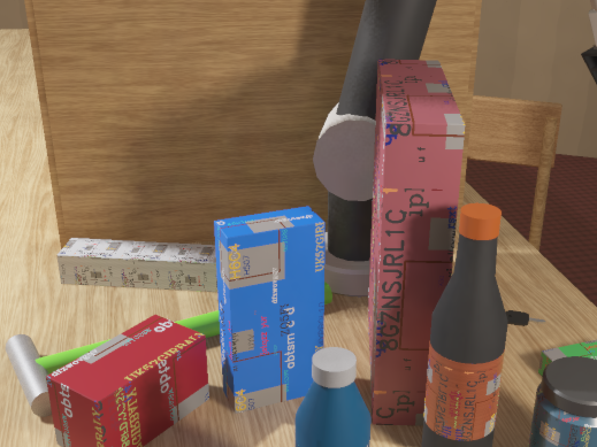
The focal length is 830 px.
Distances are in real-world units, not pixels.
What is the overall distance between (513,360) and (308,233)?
0.278m

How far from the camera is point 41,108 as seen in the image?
99.8cm

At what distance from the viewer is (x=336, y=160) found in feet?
2.960

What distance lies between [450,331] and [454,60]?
0.513 m

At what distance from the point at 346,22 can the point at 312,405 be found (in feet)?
1.893

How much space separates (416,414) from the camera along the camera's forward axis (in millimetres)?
738

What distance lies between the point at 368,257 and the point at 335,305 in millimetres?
70

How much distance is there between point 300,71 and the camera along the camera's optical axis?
3.354 feet

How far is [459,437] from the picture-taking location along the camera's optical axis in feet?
2.172

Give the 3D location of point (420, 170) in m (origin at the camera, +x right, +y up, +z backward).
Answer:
(0.094, 0.041, -0.641)

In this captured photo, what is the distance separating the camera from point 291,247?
0.715 meters

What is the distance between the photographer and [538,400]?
2.098ft

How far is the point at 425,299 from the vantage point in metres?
0.688

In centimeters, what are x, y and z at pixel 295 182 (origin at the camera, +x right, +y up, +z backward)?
(-0.4, 5.3, -108.1)
